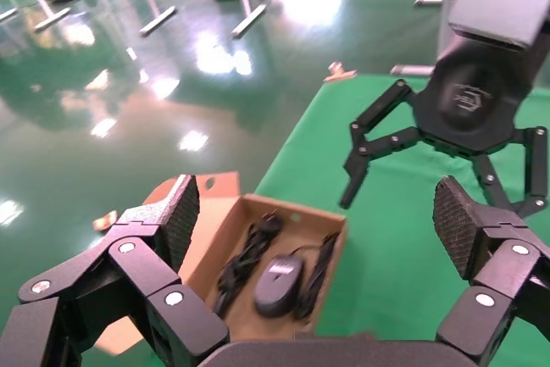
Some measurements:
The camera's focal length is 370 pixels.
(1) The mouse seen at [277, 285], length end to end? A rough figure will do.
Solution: Around 9 cm
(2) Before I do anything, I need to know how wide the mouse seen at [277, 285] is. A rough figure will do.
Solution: Around 6 cm
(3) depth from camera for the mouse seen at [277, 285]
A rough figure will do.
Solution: Around 50 cm
